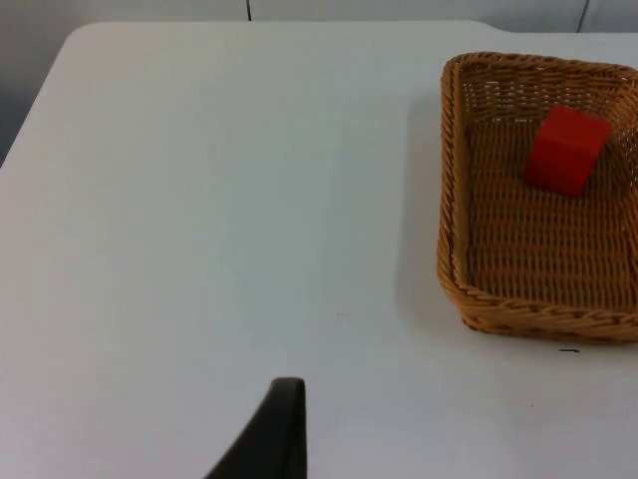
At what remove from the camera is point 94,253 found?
0.508 m

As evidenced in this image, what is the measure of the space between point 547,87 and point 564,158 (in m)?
0.110

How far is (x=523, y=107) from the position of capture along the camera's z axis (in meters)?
0.586

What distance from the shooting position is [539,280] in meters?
0.469

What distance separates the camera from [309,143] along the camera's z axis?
593mm

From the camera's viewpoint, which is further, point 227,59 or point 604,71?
point 227,59

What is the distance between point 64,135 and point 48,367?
10.39 inches

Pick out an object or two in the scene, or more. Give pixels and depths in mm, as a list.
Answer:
- basket [449, 199]: 456 mm
- red cube [566, 150]: 490 mm

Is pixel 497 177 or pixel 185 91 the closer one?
pixel 497 177

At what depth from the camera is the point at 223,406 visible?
0.419 meters

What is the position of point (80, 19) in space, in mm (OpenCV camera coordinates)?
(-290, -277, 738)

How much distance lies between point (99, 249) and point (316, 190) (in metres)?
0.192

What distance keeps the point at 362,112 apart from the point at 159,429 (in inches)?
14.42

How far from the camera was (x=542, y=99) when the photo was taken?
580mm

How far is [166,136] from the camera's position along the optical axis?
60.4 cm

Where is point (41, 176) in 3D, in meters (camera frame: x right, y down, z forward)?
(-0.260, -0.069, 0.569)

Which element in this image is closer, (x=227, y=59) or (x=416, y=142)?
(x=416, y=142)

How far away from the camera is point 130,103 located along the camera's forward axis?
0.638m
